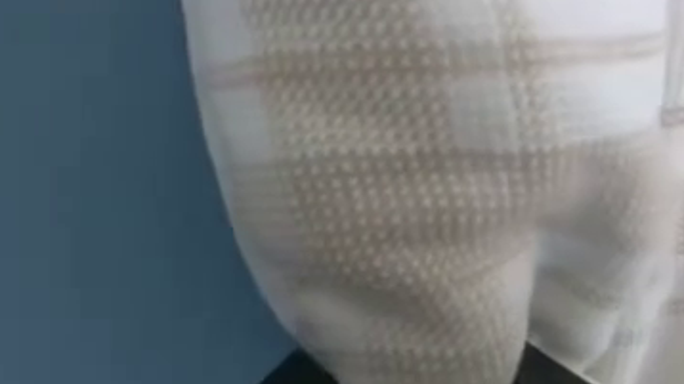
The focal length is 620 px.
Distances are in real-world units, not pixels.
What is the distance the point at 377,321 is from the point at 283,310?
0.014 meters

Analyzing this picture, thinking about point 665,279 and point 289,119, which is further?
point 665,279

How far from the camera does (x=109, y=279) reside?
0.339 ft

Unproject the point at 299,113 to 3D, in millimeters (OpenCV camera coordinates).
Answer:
(-5, -10, 82)

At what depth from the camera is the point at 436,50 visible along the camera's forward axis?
0.268 ft

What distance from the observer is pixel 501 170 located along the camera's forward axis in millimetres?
85

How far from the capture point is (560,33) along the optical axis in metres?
0.088

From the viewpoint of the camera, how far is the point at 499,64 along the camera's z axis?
8.4 centimetres

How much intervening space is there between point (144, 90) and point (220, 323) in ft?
0.131

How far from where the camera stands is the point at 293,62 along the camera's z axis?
82 millimetres

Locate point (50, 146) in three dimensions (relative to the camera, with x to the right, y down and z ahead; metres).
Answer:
(-0.045, -0.007, 0.098)

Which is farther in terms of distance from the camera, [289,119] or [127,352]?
[127,352]

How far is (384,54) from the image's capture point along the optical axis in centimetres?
8.1

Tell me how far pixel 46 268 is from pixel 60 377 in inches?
0.80

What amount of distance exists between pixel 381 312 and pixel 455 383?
0.044ft

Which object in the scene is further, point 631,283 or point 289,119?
point 631,283

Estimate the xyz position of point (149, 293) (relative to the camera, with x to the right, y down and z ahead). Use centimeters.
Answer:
(-3.2, 1.7, 10.4)

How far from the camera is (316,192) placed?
8.2 centimetres

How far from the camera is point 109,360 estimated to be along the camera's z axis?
10.7 cm
